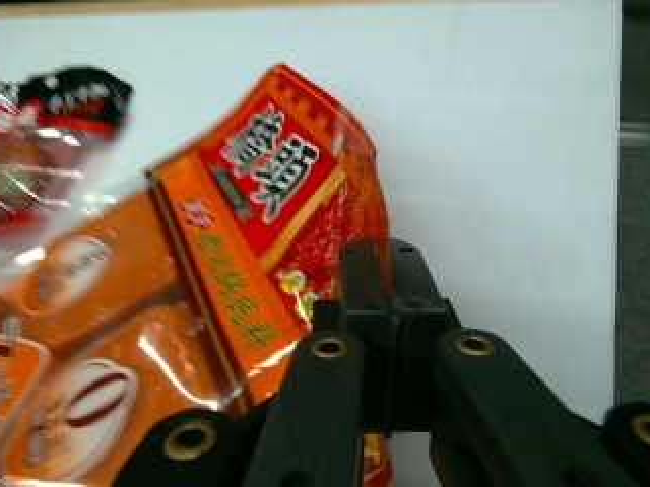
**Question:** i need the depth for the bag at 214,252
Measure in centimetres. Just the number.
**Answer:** 17

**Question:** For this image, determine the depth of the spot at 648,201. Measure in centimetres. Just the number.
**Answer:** 89

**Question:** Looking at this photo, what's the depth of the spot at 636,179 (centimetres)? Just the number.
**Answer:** 93

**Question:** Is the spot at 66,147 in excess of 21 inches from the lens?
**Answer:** No.

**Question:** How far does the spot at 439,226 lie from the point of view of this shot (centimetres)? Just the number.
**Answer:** 17

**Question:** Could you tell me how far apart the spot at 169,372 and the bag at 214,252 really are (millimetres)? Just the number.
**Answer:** 48

